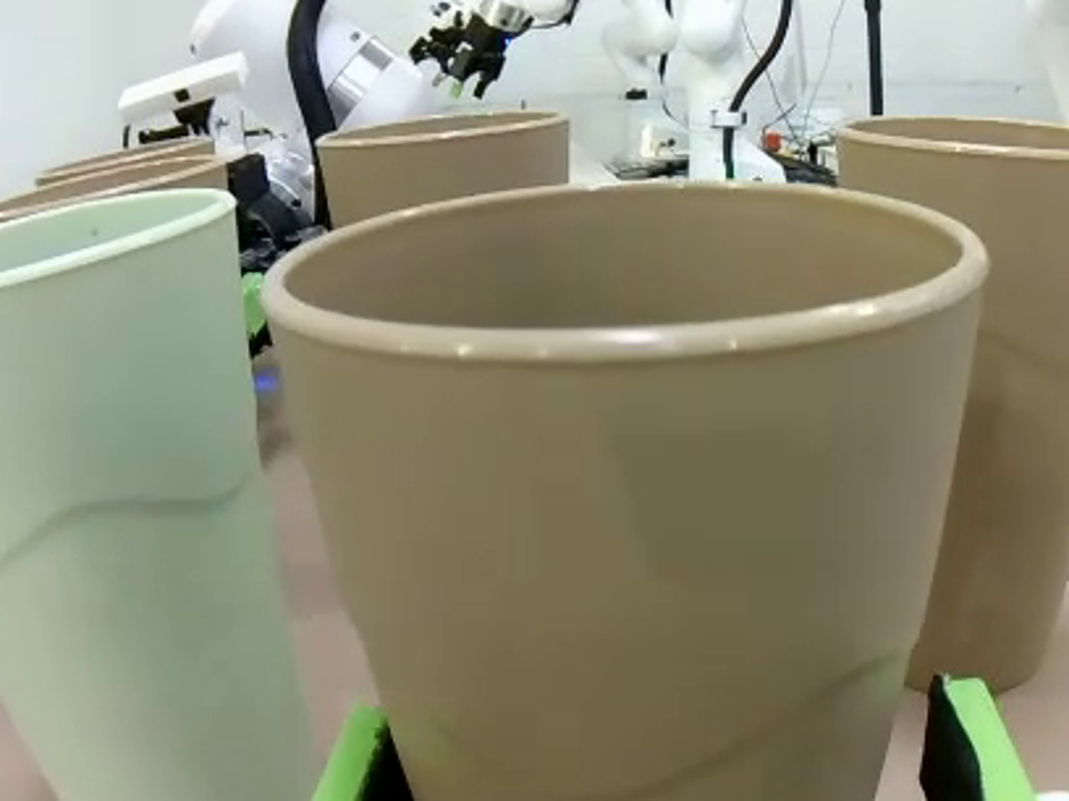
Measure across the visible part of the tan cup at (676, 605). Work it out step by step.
Physical size ≈ 6.2 cm
Edge pixels: (347, 605), (923, 605)
Size in the image = 923 - 347 = 576 px
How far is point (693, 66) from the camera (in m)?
1.77
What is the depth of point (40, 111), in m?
2.18
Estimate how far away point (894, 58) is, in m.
3.24
